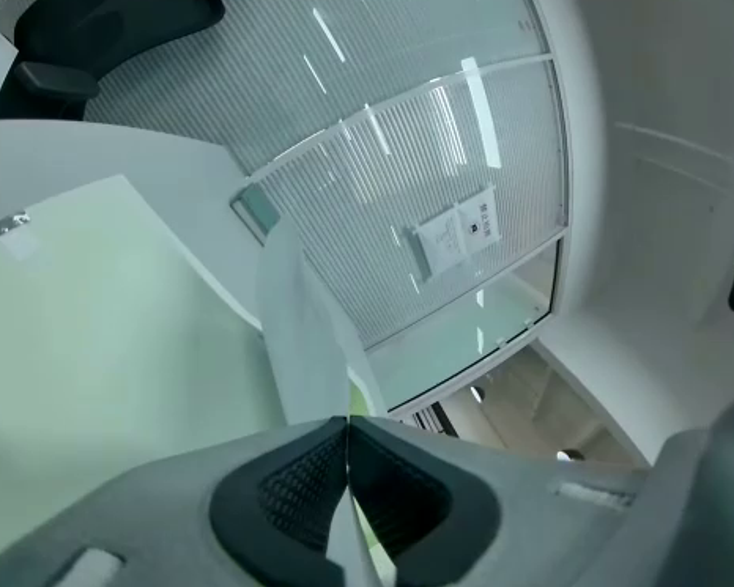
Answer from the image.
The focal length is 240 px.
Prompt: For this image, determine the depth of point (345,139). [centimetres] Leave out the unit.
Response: 77.6

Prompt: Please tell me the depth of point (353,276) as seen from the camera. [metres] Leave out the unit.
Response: 1.090

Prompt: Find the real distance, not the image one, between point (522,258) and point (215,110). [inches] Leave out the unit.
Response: 67.5

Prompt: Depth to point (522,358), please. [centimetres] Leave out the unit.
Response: 418.9

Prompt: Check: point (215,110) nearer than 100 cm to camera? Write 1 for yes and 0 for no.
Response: 1

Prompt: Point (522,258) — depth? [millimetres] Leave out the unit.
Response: 1364

